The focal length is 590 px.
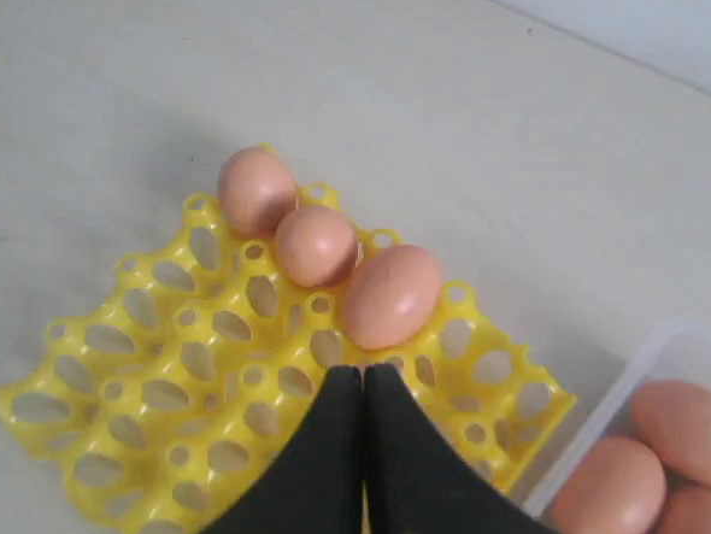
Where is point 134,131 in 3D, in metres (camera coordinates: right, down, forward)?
(-0.153, -0.093, 0.409)

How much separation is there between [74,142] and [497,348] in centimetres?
31.2

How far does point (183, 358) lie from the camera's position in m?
0.311

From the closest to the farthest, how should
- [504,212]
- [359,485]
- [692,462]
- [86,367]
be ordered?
[359,485], [692,462], [86,367], [504,212]

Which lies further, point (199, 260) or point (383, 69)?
point (383, 69)

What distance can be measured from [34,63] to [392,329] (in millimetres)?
350

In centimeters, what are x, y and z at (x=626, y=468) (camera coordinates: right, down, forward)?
(12.0, 8.9, 27.1)

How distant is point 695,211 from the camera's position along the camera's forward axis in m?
0.362

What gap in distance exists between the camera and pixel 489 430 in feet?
0.917

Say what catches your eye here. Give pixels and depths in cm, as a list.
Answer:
- box [610, 403]: 28.3 cm
- tray [152, 388]: 30.9 cm

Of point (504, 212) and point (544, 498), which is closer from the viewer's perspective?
point (544, 498)

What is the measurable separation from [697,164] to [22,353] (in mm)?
425

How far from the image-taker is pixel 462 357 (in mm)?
308

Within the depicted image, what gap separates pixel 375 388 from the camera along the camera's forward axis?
0.104 m

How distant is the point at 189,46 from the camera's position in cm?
43.6

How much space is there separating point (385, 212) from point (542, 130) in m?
0.119

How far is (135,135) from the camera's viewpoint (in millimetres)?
408

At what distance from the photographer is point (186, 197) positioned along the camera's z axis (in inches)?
15.22
